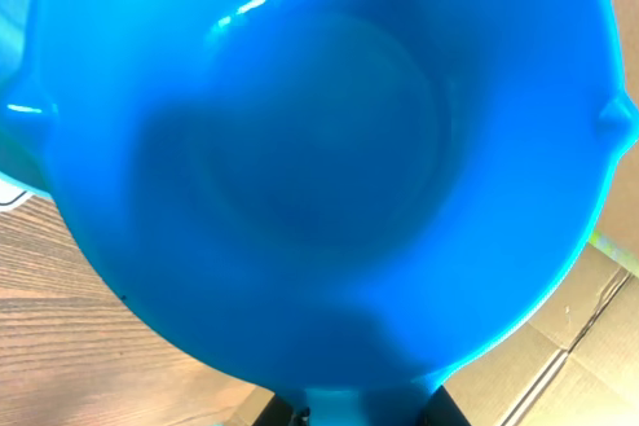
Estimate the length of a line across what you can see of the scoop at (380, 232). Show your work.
True span ≈ 8.3 cm
Endpoints: (73, 232), (587, 232)
Span in pixels = 587 − 73 = 514 px
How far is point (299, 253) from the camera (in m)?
0.098
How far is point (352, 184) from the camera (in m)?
0.104
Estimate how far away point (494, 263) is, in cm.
8.1
